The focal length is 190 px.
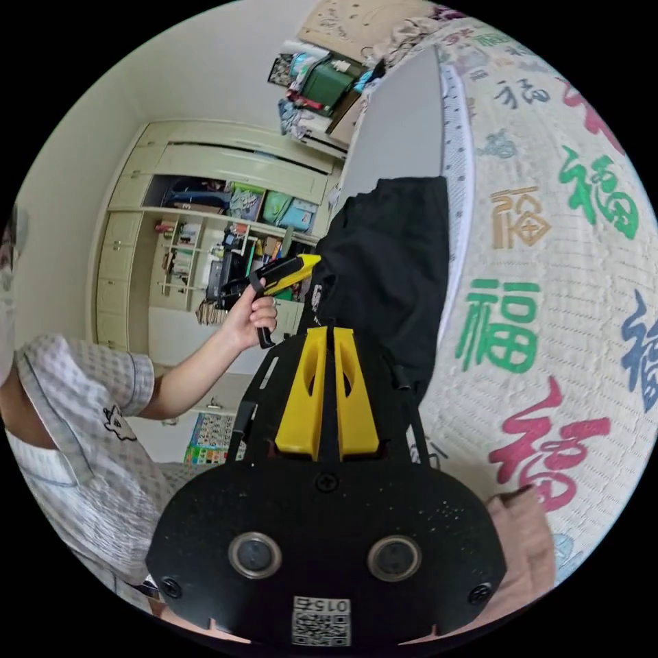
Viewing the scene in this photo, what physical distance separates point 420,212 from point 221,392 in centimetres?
310.5

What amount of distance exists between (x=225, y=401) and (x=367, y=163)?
2.910 m

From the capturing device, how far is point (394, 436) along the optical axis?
60 millimetres

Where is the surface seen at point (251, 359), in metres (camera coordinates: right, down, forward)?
(-1.388, 0.462, 3.225)

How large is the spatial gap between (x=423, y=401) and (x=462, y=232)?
253mm

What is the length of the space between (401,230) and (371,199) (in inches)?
6.76

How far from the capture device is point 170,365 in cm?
262.7

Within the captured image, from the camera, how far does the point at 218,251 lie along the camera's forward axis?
2341 mm

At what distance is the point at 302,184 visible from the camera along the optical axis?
2.081m

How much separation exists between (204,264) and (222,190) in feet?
3.627

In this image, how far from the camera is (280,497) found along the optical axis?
0.130 ft

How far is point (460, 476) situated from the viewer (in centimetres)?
16.7

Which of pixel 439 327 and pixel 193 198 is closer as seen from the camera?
pixel 439 327

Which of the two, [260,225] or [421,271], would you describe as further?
[260,225]

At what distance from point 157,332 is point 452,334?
12.279ft

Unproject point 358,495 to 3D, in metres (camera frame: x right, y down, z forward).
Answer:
(0.008, 0.044, 0.041)

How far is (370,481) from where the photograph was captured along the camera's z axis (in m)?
0.044

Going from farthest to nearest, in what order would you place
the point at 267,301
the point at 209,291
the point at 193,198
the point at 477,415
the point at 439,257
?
the point at 209,291 > the point at 193,198 > the point at 267,301 > the point at 439,257 > the point at 477,415

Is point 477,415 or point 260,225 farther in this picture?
point 260,225

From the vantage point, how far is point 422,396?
25.6 cm

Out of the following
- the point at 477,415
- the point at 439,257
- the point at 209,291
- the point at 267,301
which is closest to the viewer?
the point at 477,415

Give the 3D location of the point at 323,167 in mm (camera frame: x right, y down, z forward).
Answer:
(-86, -2249, 2050)

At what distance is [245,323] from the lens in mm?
335
